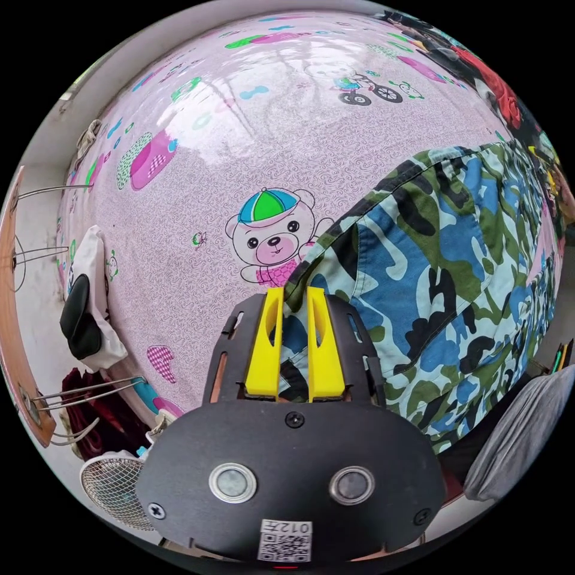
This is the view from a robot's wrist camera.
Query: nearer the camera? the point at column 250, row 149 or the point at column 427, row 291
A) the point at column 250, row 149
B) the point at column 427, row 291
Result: B)
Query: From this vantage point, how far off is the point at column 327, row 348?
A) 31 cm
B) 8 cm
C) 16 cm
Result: B)
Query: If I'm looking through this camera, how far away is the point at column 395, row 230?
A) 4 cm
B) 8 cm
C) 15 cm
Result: C)
